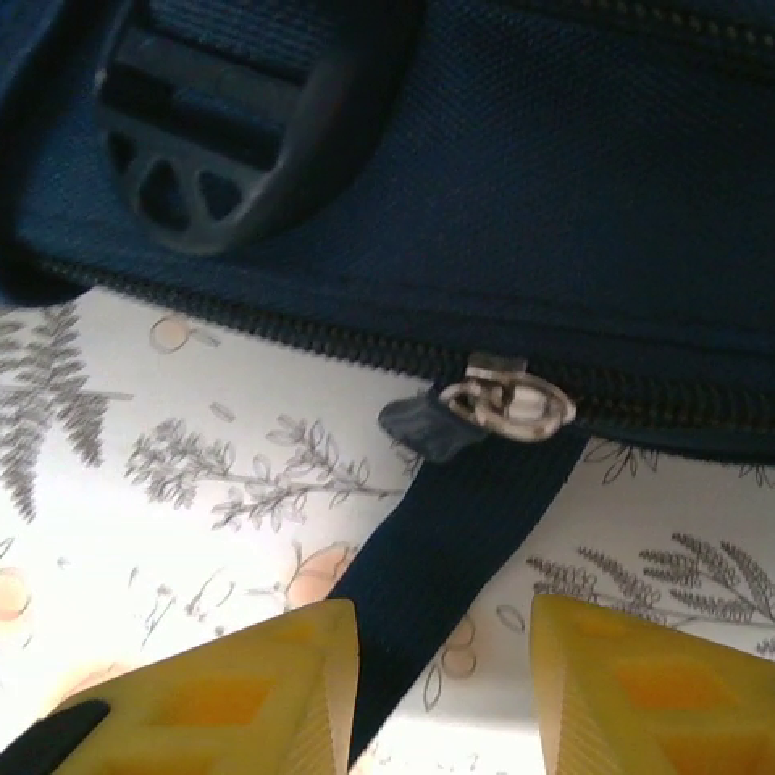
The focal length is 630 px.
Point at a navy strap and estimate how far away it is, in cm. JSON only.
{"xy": [448, 533], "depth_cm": 12.2}
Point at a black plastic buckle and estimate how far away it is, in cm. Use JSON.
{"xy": [220, 129], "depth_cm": 7.8}
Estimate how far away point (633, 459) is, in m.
0.126
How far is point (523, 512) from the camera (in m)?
0.122
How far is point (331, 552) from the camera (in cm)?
13.0
